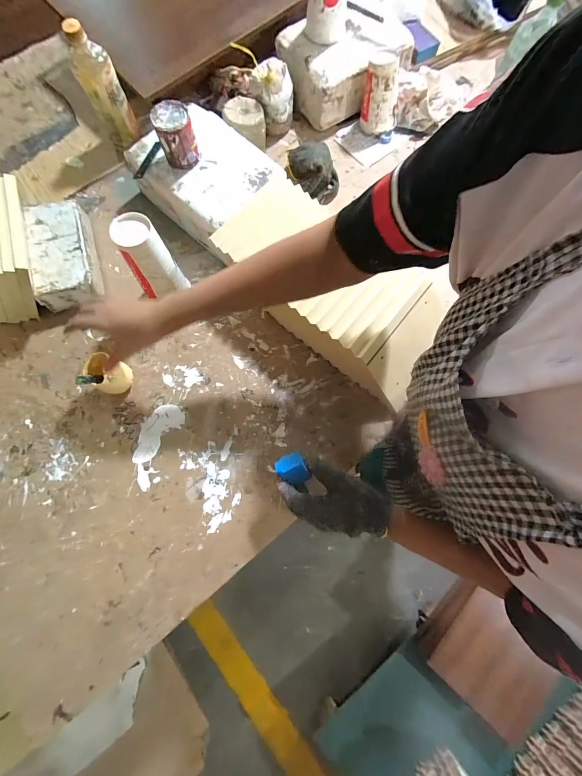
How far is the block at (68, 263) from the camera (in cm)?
61.0
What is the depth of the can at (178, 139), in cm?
56.0
